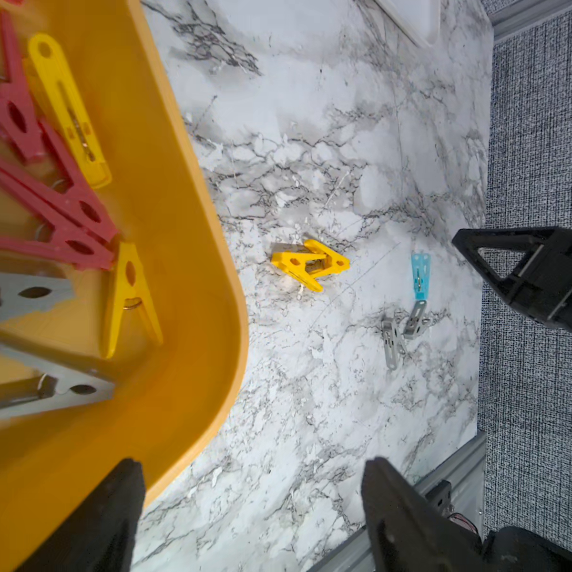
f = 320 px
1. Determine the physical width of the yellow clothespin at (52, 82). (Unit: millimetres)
15
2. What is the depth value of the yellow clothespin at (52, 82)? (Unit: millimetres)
128
